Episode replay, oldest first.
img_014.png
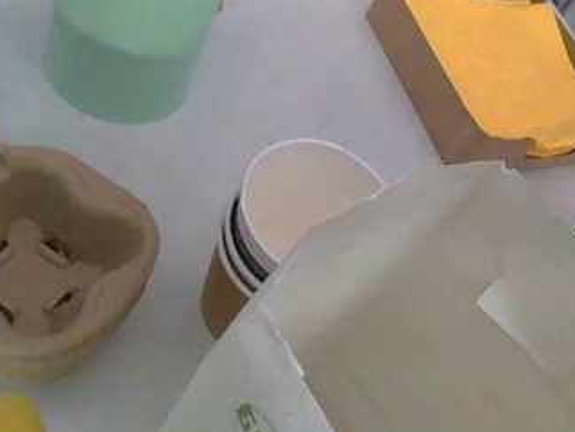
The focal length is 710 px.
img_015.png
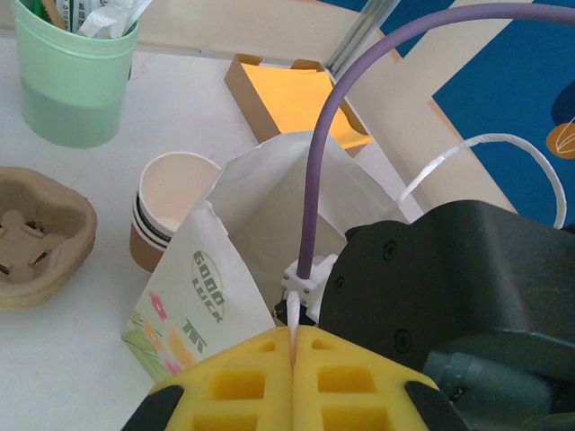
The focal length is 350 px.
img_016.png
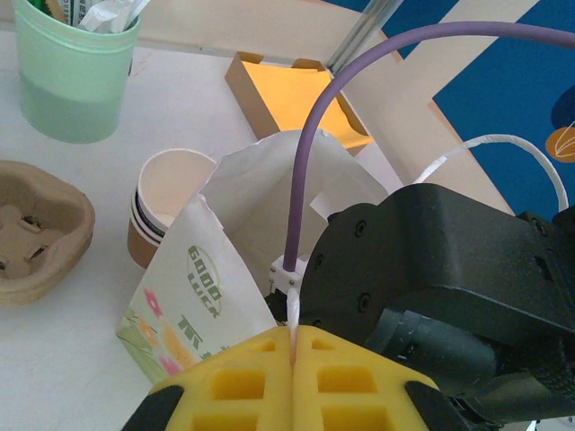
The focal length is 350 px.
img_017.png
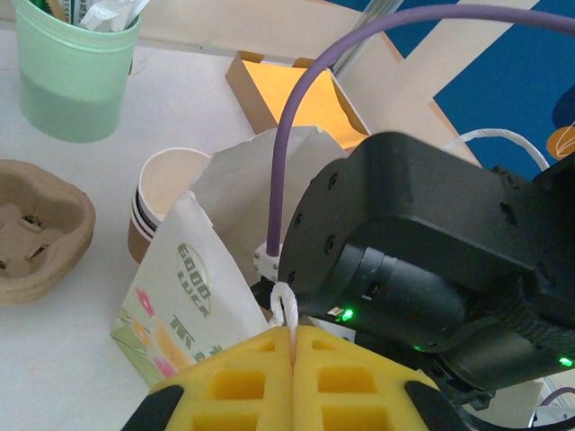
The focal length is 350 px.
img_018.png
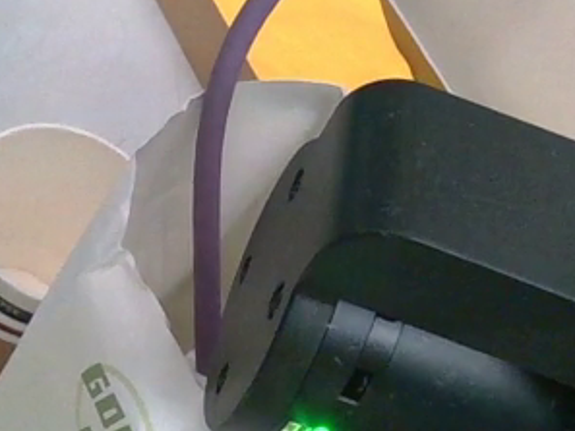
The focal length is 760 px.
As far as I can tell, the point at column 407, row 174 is one hundred eleven millimetres from the camera.
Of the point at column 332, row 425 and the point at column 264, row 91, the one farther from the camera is the point at column 264, row 91.
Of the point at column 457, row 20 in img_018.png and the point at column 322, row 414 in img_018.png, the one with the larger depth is the point at column 457, row 20 in img_018.png.
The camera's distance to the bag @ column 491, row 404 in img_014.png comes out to two hundred eighty-one millimetres.
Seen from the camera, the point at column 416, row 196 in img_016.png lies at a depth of one hundred five millimetres.
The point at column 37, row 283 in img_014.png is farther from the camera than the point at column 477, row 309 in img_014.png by one hundred thirty millimetres.
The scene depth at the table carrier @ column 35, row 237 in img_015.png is three hundred twenty millimetres.
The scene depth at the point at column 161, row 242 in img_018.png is one hundred eighty-three millimetres.
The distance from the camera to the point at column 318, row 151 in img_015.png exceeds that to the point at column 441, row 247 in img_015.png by eighty millimetres.
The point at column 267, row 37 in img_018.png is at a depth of six hundred twenty-two millimetres.
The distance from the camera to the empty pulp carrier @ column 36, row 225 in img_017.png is three hundred nineteen millimetres.
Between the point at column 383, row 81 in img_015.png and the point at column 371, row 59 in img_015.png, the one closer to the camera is the point at column 371, row 59 in img_015.png.
